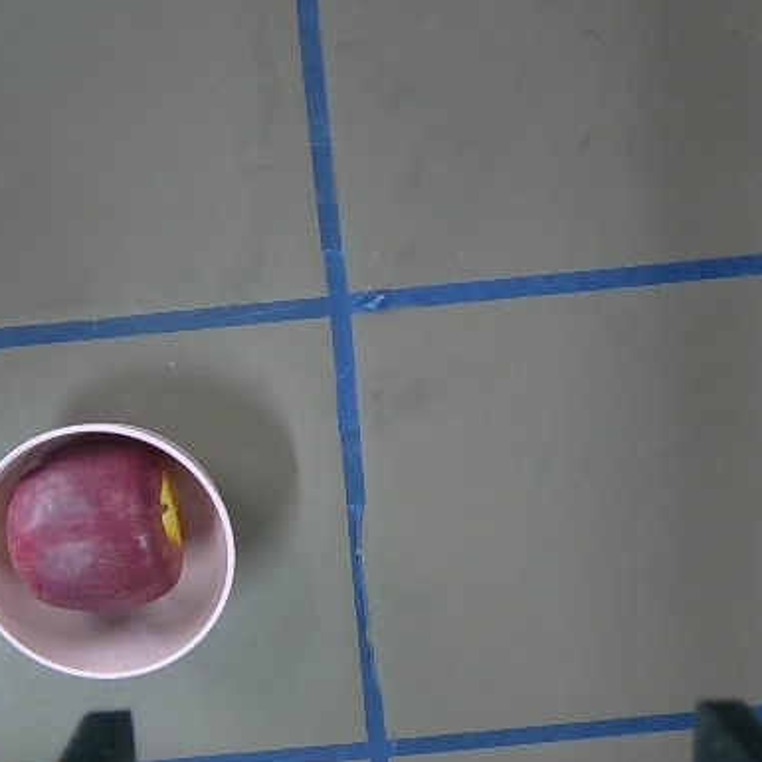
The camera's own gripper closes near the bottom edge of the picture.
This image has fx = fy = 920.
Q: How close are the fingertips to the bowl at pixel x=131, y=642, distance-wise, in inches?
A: Approx. 12.1 inches.
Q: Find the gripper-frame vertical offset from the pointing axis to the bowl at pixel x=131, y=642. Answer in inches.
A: 3.5 inches down.
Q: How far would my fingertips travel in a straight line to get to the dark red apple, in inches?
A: Approx. 10.2 inches.
